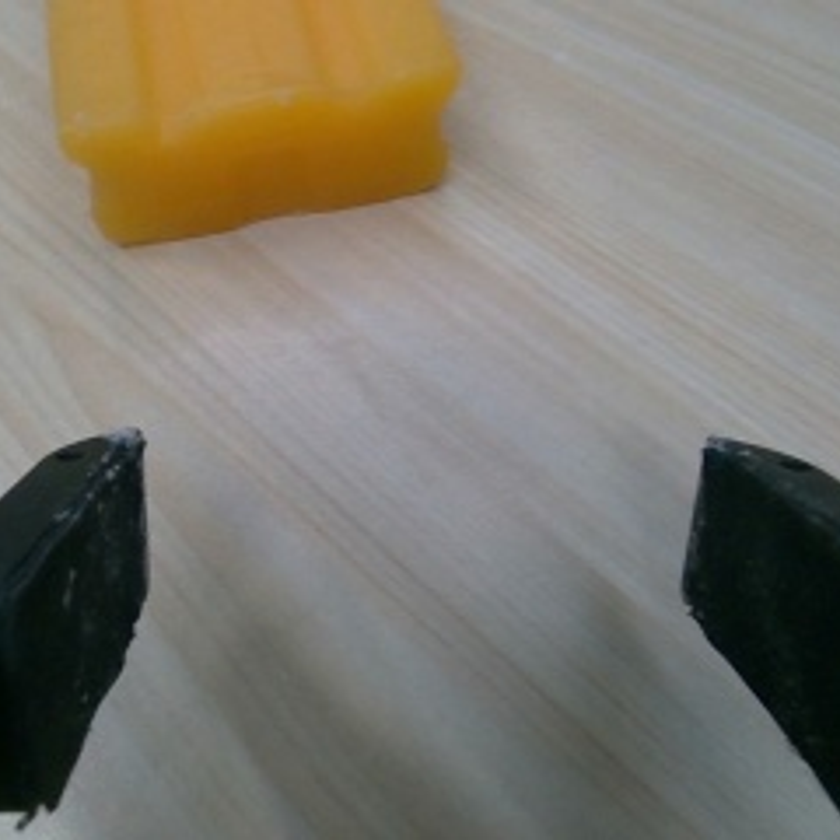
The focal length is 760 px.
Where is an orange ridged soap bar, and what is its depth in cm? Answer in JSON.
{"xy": [246, 110], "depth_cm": 13.2}
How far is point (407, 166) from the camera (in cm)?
14.9
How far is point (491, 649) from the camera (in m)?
0.117
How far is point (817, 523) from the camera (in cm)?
7.2
